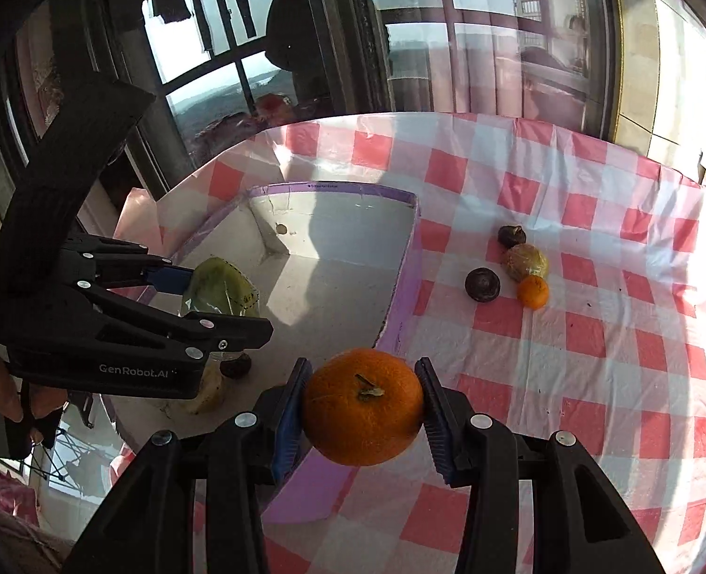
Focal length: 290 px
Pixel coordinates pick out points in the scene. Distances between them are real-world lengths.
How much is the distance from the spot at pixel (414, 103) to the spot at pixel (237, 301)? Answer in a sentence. As the crow flies, the spot at pixel (414, 103) to the spot at pixel (237, 301) is 62.0 centimeters.
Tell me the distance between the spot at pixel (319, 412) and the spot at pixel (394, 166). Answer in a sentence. The direct distance between the spot at pixel (319, 412) and the spot at pixel (394, 166) works out to 39.1 centimeters.
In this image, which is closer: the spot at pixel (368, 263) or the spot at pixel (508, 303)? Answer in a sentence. Between the spot at pixel (508, 303) and the spot at pixel (368, 263), the nearer to the camera turns out to be the spot at pixel (508, 303).
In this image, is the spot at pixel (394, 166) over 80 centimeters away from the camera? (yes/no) no
